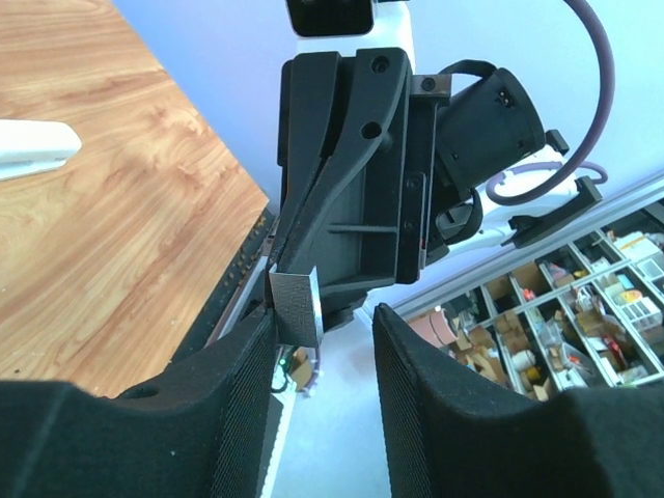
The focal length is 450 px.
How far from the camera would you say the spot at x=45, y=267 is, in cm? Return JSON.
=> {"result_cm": 35.5}
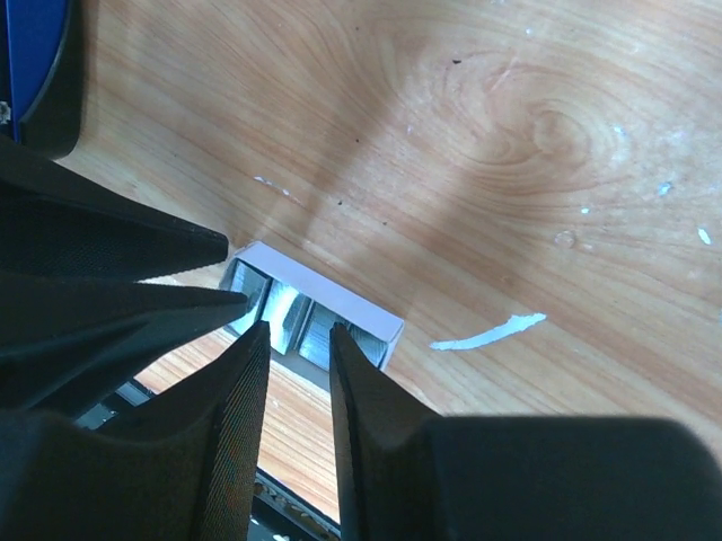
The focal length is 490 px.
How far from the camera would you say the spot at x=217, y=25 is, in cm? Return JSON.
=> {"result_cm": 13.5}
